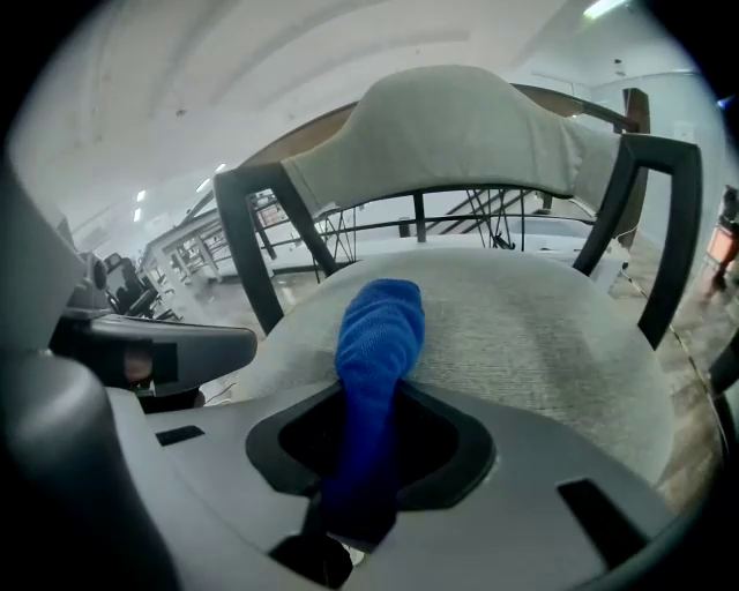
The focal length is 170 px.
From where the picture was taken, the surface at (x=357, y=199) is about 304 mm away.
The surface at (x=357, y=252) sits deeper in the scene than the surface at (x=371, y=391), by 1147 mm.
The distance separating the surface at (x=508, y=176) and the surface at (x=357, y=252) is roughly 1066 mm.
Taking depth into account, the surface at (x=371, y=391) and the surface at (x=307, y=304) are 163 mm apart.
The scene depth at the surface at (x=307, y=304) is 220 mm.
The distance between the lens and the surface at (x=350, y=293) is 213 mm.
A string stretched from the surface at (x=482, y=165) to the surface at (x=357, y=199) would measure 244 mm.
By my estimate, the surface at (x=508, y=176) is 226 mm from the camera.
